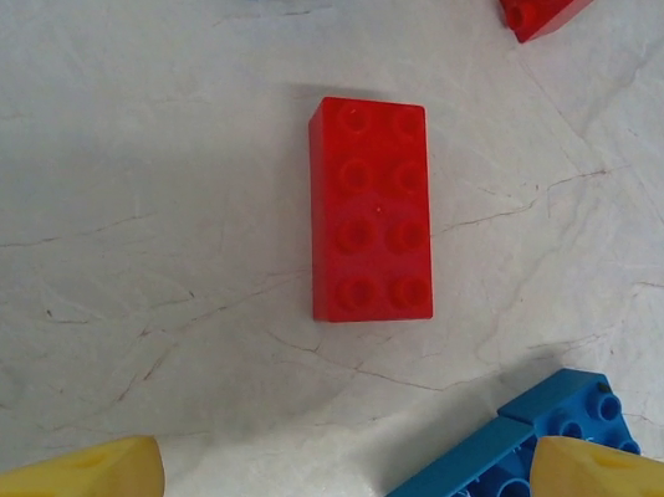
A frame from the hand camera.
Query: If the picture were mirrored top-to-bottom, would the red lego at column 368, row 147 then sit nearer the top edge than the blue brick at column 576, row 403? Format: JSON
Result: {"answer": "no"}
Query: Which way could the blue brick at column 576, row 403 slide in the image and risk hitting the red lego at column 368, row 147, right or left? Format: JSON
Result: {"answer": "left"}
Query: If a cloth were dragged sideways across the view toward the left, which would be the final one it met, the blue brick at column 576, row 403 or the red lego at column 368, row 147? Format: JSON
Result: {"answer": "the red lego"}
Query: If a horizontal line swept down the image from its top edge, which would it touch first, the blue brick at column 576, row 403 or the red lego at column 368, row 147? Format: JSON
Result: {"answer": "the red lego"}
